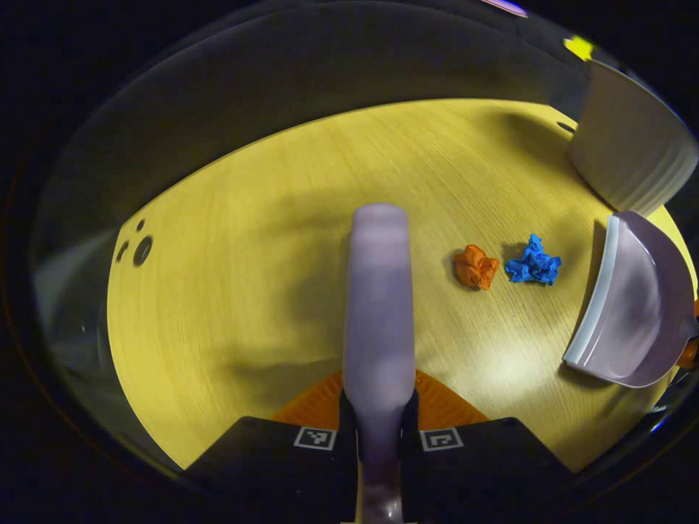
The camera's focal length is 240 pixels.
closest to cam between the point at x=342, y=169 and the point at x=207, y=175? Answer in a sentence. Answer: The point at x=342, y=169 is in front.
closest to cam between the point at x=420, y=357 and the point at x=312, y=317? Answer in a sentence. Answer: The point at x=420, y=357 is in front.
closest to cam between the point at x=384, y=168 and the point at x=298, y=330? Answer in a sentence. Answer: The point at x=298, y=330 is in front.
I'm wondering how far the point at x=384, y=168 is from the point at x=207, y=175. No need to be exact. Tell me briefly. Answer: Close to 27 centimeters.
